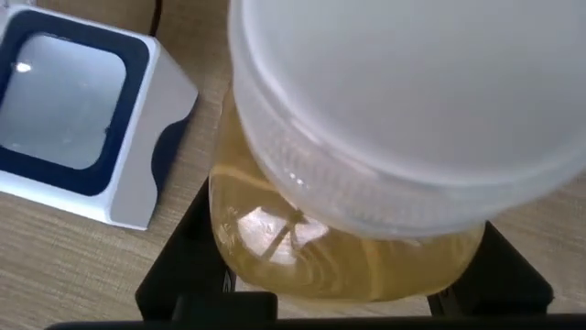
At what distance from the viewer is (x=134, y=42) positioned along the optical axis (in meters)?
0.182

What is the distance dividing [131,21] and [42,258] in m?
0.215

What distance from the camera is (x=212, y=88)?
0.261 metres

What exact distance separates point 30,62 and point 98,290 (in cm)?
15.9

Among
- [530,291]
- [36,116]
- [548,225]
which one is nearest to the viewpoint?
[530,291]

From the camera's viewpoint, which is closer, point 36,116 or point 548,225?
point 36,116

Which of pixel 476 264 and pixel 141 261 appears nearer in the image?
pixel 476 264

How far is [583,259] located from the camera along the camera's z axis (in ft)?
0.764

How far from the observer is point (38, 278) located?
0.215 metres

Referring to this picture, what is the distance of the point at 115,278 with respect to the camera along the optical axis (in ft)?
0.709

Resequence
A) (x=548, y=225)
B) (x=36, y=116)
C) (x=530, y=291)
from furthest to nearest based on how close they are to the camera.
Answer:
(x=548, y=225) → (x=36, y=116) → (x=530, y=291)

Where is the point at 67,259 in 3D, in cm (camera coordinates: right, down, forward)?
(-16.6, 7.2, 21.9)

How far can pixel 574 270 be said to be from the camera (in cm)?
23.0

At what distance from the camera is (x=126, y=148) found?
6.86 inches

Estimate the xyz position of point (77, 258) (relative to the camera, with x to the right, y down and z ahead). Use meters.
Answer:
(-0.159, 0.071, 0.219)

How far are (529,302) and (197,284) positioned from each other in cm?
7.6

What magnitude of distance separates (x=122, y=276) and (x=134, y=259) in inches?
0.53

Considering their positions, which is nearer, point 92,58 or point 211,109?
point 92,58

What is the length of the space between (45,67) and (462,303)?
9.82 inches

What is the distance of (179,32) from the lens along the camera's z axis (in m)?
0.278

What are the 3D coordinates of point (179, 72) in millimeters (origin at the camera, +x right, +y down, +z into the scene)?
(-76, -61, 202)

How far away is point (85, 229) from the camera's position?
22.5 centimetres

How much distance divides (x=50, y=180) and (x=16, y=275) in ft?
0.357
